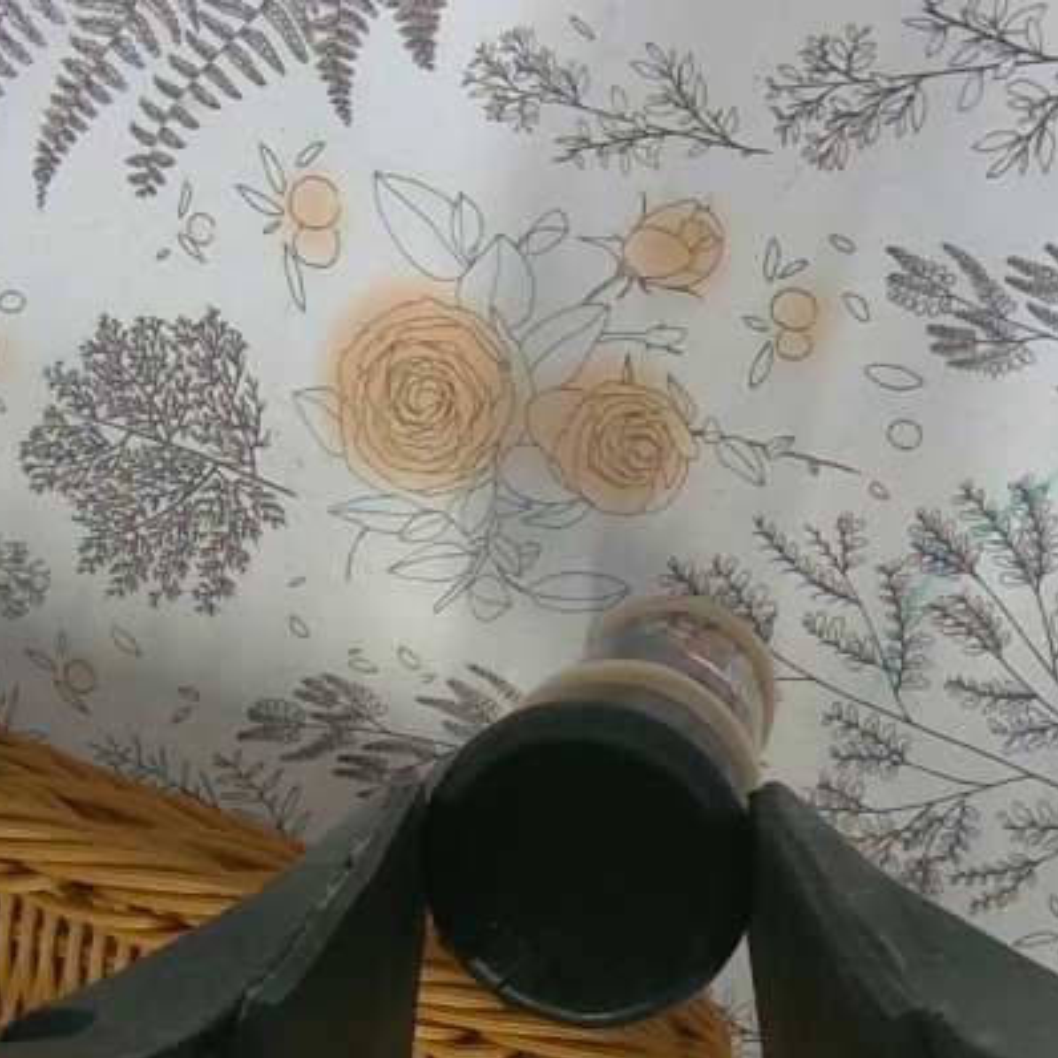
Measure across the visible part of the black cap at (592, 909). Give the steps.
Actual span ≈ 3.9 cm
Edge pixels: (567, 699), (607, 1024)
Span in pixels = √((607 − 567)² + (1024 − 699)²) = 327 px
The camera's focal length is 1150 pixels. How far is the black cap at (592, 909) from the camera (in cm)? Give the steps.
Depth = focal length × actual span ÷ span in pixels = 1150 × 3.9 ÷ 327 = 13.7 cm
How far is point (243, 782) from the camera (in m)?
0.25
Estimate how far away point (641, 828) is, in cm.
13.2
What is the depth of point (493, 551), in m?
0.24
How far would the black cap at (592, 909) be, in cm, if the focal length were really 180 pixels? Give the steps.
Depth = focal length × actual span ÷ span in pixels = 180 × 3.9 ÷ 327 = 2.1 cm
